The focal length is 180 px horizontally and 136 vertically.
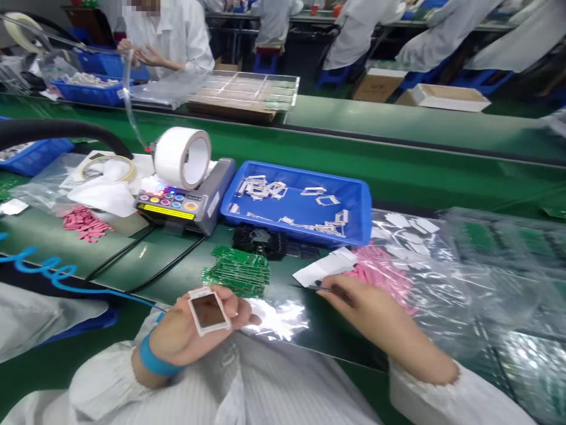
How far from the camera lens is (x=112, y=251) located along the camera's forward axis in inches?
10.40

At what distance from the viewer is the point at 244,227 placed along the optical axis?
346 mm

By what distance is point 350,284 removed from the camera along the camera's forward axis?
0.285 m

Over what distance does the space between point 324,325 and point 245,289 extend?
0.161m

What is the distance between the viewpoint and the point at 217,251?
0.322m

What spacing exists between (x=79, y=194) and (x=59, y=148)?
14.60 inches

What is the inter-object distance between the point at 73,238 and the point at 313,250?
0.476m

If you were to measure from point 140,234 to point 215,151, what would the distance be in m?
0.506

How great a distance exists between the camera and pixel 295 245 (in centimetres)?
38.0

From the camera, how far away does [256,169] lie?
0.407 m

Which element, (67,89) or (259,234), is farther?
(67,89)

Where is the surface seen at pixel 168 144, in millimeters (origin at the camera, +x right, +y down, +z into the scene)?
(-117, -97, 167)

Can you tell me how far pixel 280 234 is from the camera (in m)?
0.358

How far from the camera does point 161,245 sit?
307mm

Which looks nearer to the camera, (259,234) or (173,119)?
(259,234)

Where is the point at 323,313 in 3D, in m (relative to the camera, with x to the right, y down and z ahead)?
(0.061, 0.224, 0.352)

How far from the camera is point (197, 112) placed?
0.588 meters

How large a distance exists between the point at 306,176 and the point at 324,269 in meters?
0.238

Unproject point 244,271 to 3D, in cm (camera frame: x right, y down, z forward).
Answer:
(-6.2, 12.8, 30.1)

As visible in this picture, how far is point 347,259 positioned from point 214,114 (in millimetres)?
701
